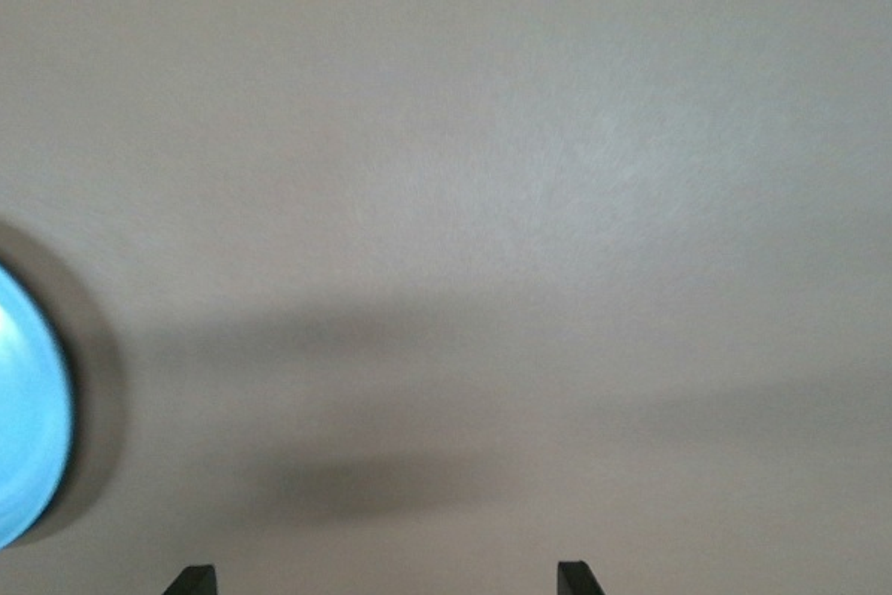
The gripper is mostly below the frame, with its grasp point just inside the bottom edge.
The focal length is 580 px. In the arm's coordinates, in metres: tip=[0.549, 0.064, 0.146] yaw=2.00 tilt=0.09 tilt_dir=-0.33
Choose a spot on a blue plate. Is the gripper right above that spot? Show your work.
Blue plate: at (8, 373)
Where the gripper would land: (421, 421)
Gap right in the image ~ -0.221 m
Gap up in the image ~ 0.029 m
Image right, in the arm's axes = (cos(yaw), sin(yaw)) = (cos(2.00), sin(2.00)) = (-0.416, 0.909)
Image up, in the arm's axes = (-sin(yaw), cos(yaw)) = (-0.909, -0.416)
Move = gap right * image right + gap up * image up = -0.221 * (-0.416, 0.909) + 0.029 * (-0.909, -0.416) = (0.066, -0.213) m
Target = tip + move = (0.549, 0.064) + (0.066, -0.213) = (0.615, -0.149) m
Distance to move = sqrt(0.066**2 + (-0.213)**2) = 0.223 m
Lined up (within 0.02 m)? 0.223 >= 0.02, so no
